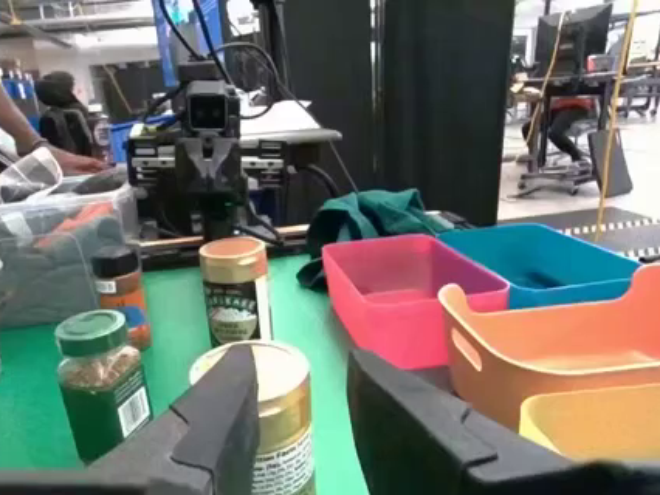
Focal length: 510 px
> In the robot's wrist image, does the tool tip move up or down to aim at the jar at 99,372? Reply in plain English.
Down, in its own frame.
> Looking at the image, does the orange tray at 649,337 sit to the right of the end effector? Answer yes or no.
Yes
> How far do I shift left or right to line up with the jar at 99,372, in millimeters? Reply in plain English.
Should be 107 mm to the left.
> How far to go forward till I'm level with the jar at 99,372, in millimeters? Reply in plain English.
Roughly 179 mm.
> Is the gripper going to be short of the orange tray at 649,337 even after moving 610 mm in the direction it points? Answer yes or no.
No
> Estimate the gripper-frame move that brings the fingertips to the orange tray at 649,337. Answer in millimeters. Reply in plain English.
It's 310 mm to the right, 131 mm down and 272 mm forward in the gripper's frame.
